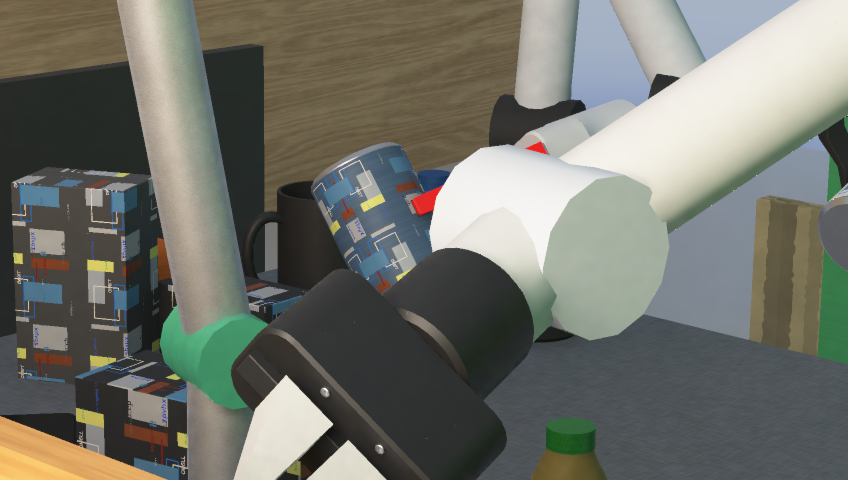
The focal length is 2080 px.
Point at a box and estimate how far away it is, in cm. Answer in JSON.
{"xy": [83, 270], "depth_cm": 164.6}
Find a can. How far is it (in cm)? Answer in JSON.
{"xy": [375, 213], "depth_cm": 146.7}
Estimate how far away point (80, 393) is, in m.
1.48
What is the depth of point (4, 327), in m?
2.00
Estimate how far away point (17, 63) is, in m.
4.68
